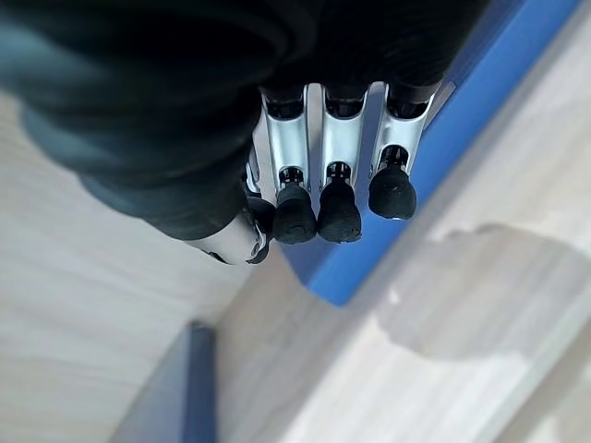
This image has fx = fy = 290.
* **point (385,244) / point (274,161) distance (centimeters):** 14
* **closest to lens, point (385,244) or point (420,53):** point (420,53)
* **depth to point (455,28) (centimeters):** 6
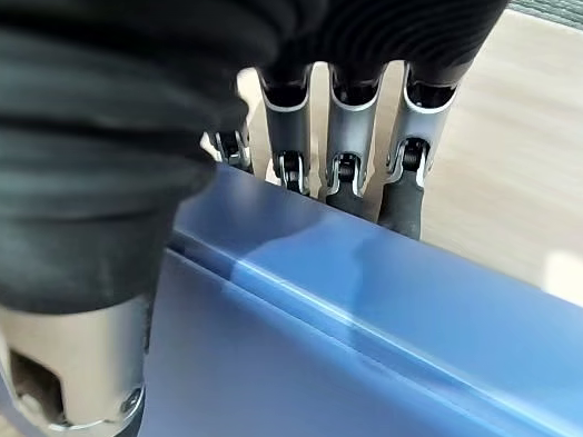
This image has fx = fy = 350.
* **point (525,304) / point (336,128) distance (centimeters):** 8
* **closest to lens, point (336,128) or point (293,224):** point (293,224)
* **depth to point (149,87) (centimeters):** 5
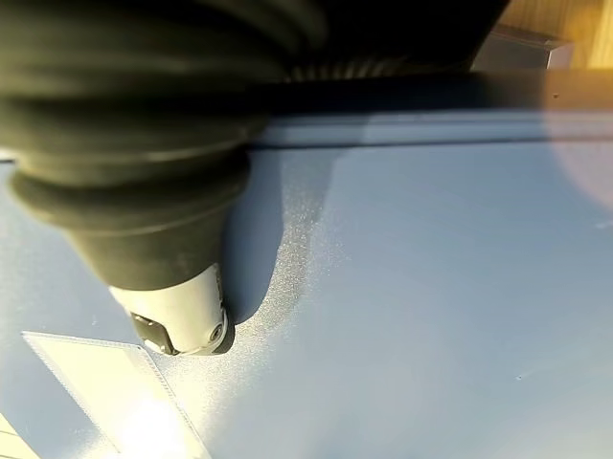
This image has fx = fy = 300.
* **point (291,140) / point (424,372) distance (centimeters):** 8
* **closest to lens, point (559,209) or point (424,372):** point (559,209)
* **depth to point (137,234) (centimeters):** 6
